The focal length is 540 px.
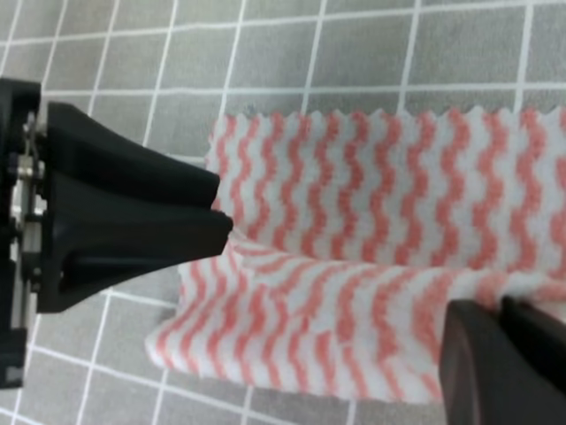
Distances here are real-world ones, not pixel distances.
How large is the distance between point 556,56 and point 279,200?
13.0 cm

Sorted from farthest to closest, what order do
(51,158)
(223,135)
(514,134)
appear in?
(223,135), (514,134), (51,158)

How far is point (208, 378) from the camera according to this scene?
0.258 m

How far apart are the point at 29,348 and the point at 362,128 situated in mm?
223

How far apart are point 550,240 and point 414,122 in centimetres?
7.4

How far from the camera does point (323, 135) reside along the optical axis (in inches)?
9.99

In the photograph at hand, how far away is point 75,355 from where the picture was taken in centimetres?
29.6

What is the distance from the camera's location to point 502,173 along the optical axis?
216 mm

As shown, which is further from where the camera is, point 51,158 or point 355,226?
point 355,226

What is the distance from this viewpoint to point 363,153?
24.3cm

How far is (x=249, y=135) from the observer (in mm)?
272

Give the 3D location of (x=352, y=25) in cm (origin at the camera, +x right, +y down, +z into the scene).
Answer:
(3.8, -9.8, 26.2)

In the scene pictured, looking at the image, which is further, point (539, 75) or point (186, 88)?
point (186, 88)

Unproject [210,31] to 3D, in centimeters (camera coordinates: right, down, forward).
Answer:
(-3.5, -10.9, 30.0)

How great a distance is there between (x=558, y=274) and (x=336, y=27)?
152mm

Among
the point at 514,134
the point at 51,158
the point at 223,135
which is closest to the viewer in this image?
the point at 51,158

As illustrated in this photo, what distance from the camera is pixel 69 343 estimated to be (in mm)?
299

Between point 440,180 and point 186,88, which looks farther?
point 186,88

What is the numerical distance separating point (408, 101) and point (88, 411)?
0.223m

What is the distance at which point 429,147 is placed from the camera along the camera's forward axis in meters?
0.231

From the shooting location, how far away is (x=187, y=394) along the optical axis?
10.27 inches

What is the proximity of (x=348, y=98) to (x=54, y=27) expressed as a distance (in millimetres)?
219

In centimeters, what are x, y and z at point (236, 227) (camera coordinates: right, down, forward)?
(-1.8, 0.0, 26.2)
